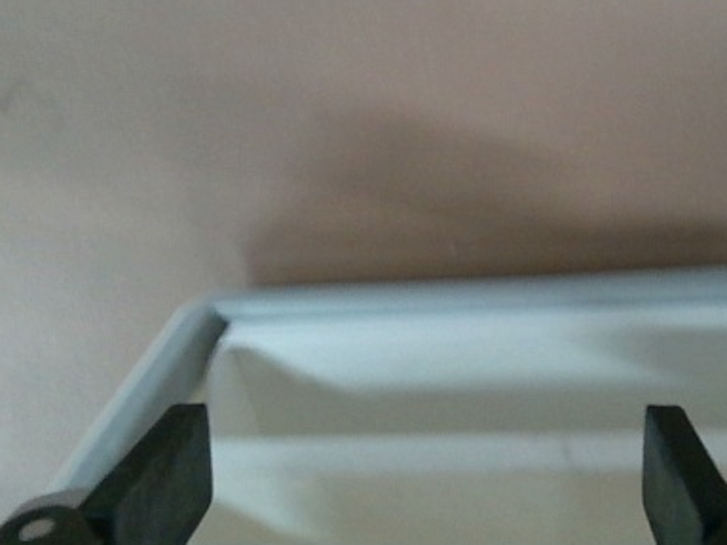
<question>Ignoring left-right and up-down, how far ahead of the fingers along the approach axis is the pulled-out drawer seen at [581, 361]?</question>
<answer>10.6 centimetres</answer>
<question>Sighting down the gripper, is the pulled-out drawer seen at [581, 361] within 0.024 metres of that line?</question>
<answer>no</answer>
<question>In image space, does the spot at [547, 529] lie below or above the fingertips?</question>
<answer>below</answer>
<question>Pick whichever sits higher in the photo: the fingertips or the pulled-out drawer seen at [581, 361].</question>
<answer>the pulled-out drawer seen at [581, 361]</answer>
